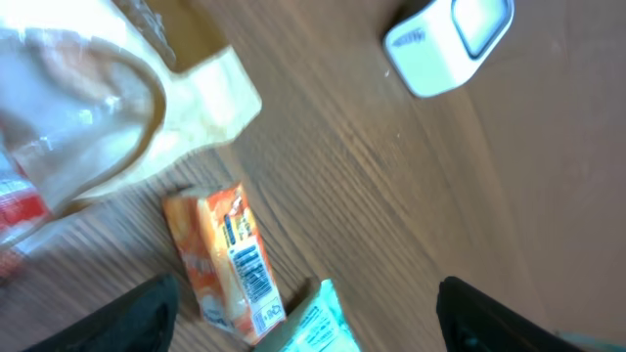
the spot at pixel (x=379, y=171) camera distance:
31 centimetres
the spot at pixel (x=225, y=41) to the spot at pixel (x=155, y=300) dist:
17 centimetres
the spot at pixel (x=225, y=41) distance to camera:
21 centimetres
